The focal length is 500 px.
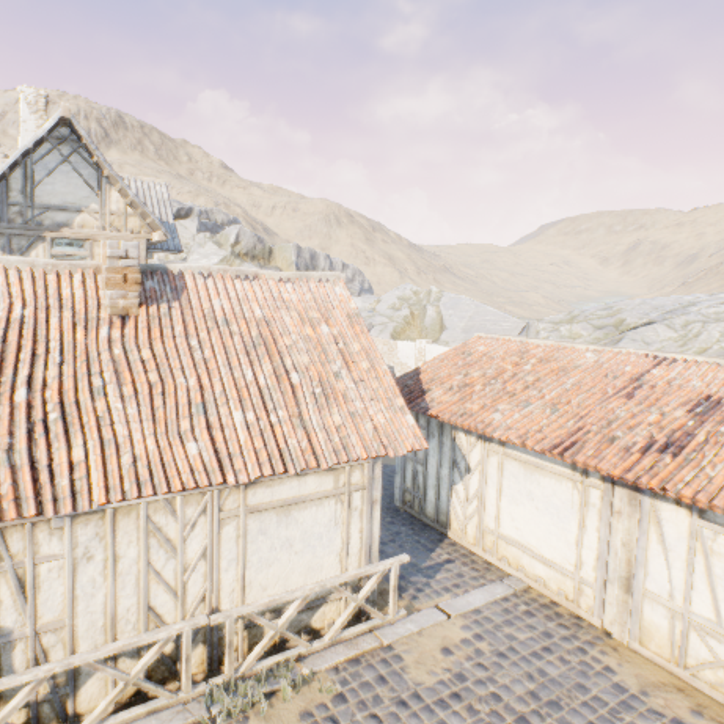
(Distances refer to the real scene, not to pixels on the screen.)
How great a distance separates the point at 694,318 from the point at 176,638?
21737 millimetres

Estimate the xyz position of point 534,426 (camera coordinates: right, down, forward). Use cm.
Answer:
(313, 116, 967)

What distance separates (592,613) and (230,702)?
20.7 ft

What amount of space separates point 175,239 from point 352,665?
51.2 feet

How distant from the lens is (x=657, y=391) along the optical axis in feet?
32.1

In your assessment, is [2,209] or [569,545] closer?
[569,545]

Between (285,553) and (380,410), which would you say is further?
(380,410)

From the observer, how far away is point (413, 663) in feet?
26.5

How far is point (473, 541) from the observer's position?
38.2ft

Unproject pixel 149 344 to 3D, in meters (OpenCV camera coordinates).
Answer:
(-3.40, -0.28, 7.73)

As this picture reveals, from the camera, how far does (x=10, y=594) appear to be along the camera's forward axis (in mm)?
5724

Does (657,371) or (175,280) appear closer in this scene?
(175,280)

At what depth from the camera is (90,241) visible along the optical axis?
12793 millimetres

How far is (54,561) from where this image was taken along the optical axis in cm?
595

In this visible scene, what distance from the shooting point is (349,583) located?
8.63 m

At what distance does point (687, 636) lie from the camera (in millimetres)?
8155

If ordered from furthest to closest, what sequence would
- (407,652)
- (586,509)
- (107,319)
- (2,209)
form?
(2,209)
(586,509)
(407,652)
(107,319)

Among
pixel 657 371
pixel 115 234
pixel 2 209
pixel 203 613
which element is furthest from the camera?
pixel 115 234

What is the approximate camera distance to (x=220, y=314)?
8793 mm

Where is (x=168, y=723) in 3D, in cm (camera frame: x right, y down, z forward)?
(-252, 464, 654)

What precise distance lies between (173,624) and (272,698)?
1.79m

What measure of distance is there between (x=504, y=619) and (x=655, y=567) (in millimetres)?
2607

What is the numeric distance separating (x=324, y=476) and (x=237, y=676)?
299 centimetres
